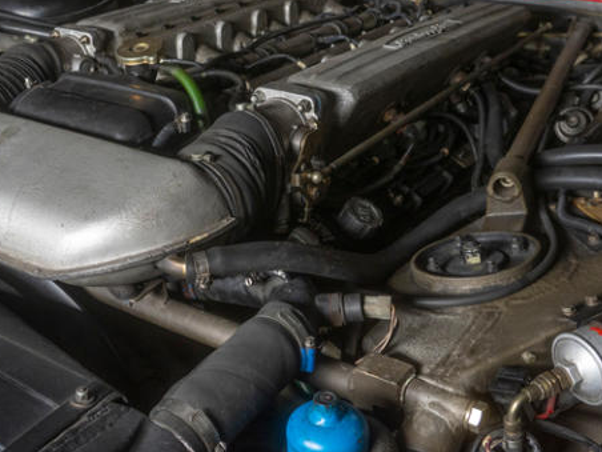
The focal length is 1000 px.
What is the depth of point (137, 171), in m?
1.178
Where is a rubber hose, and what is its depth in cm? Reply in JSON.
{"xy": [330, 255], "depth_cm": 118.8}
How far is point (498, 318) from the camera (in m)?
1.180
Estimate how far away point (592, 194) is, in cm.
138.1
